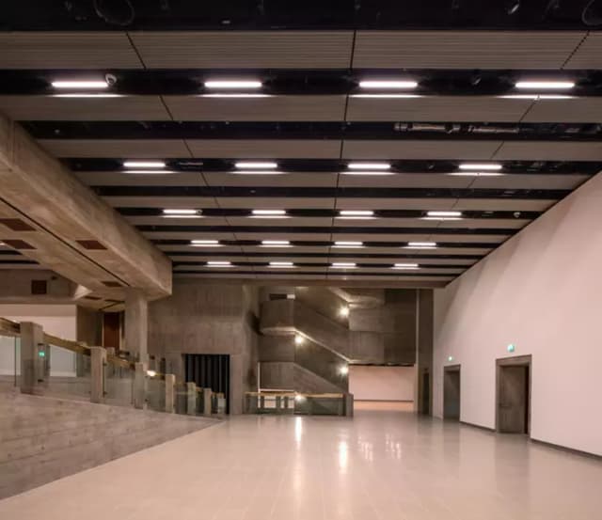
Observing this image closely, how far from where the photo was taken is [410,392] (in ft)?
120

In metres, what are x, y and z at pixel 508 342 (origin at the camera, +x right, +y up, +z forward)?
(4.90, -1.95, 14.98)

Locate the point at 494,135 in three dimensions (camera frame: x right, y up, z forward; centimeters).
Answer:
(276, 177, 905)

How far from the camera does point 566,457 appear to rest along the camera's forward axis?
1061 centimetres

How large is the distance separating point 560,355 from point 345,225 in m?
5.25

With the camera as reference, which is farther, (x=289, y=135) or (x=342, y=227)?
(x=342, y=227)

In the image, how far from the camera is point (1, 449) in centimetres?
694

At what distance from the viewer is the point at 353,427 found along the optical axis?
659 inches

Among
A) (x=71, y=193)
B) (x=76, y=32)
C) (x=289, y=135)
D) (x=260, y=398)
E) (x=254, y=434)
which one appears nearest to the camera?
(x=76, y=32)

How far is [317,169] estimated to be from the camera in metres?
10.6

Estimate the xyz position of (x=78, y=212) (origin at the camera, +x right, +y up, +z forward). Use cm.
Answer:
(-392, 84, 1116)

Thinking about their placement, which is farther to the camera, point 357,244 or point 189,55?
point 357,244

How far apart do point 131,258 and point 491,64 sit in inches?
401

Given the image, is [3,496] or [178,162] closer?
[3,496]

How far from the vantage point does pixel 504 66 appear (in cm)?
695

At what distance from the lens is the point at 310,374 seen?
30.6m

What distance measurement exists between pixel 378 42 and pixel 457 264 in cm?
1302

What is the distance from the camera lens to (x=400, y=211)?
1324cm

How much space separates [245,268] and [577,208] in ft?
36.6

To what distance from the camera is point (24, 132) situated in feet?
29.5

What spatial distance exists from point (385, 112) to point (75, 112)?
4.03m

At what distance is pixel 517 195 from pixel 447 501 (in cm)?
705

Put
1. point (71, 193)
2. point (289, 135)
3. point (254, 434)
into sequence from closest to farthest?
point (289, 135) < point (71, 193) < point (254, 434)
